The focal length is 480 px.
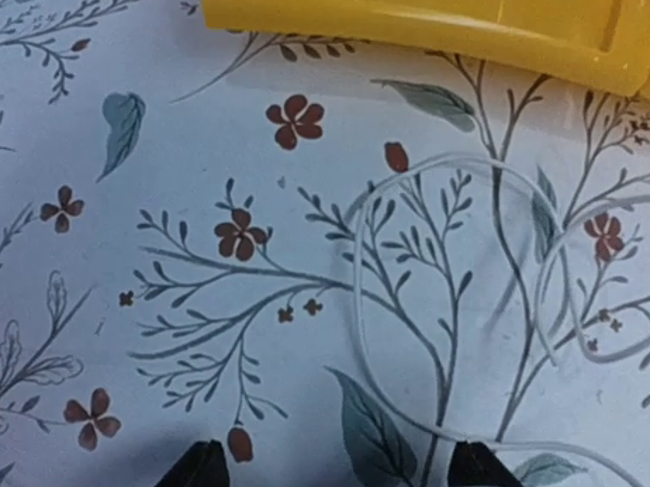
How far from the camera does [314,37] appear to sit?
13.8 centimetres

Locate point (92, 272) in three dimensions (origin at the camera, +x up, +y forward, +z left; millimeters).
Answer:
(-8, 111, 58)

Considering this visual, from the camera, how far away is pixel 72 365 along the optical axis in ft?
0.339

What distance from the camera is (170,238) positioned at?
0.115 m

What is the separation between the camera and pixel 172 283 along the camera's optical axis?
11.2cm

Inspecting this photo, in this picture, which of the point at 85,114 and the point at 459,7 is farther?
the point at 85,114

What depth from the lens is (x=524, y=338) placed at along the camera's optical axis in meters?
0.114

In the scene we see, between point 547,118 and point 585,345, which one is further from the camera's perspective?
point 547,118

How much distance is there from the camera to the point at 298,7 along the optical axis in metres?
0.104

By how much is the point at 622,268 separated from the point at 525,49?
0.069 meters

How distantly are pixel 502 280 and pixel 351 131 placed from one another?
57 mm

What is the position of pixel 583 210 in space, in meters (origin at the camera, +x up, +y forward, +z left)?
(0.009, 0.127, -0.076)

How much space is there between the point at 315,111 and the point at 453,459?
0.096m

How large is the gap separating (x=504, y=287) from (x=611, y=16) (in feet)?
0.255

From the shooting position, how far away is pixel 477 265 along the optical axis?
0.391 ft

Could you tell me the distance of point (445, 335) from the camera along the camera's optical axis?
113mm

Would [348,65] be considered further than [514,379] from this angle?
Yes

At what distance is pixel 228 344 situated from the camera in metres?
0.109

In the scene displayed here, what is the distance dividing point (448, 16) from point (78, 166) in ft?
0.343

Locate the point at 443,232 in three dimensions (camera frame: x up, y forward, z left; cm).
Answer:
(0.3, 12.1, -3.1)

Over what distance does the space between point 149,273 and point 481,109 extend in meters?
0.104
